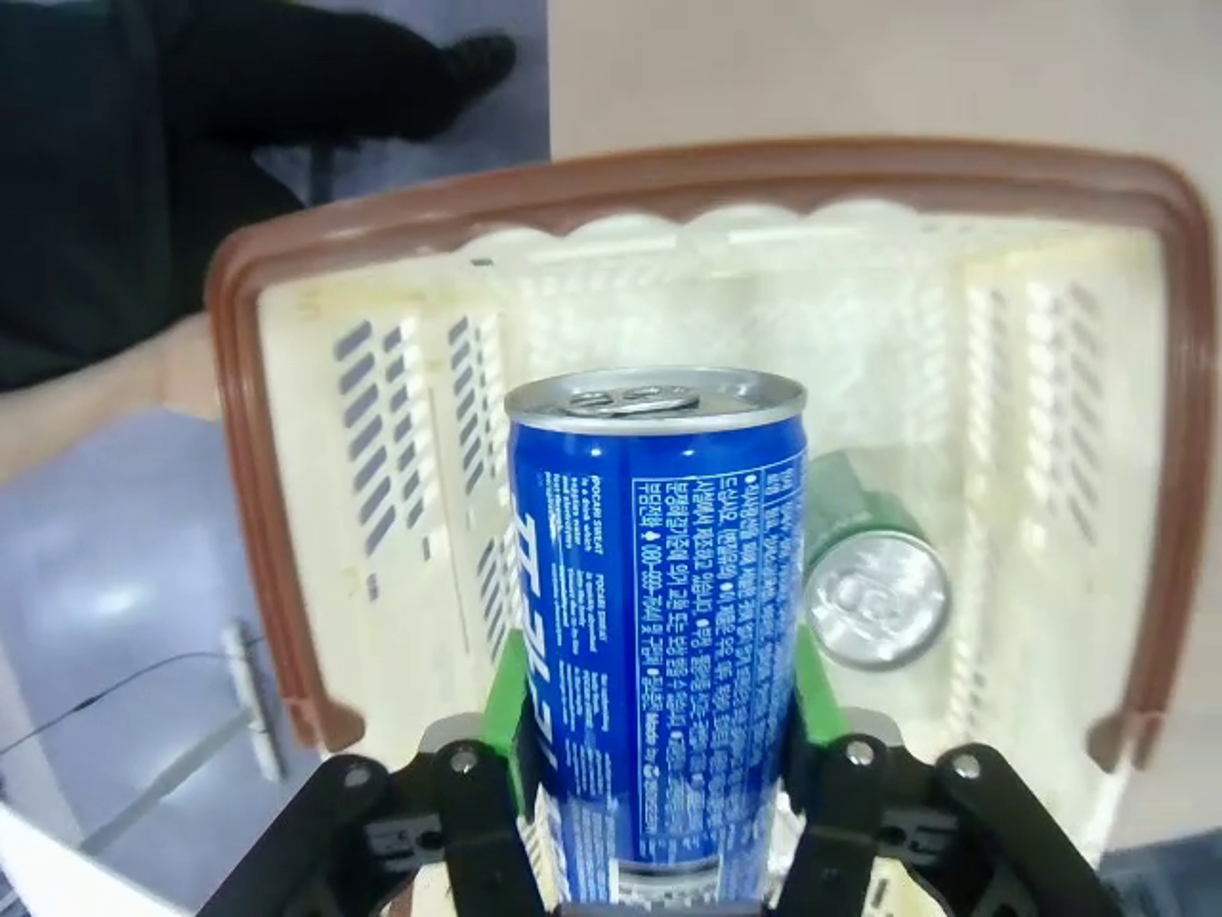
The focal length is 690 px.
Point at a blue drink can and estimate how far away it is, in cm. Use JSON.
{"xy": [655, 478], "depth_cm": 9.7}
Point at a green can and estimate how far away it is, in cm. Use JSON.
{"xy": [875, 574], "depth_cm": 21.5}
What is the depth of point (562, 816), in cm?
11.7
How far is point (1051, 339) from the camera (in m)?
0.20
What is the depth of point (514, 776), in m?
0.10
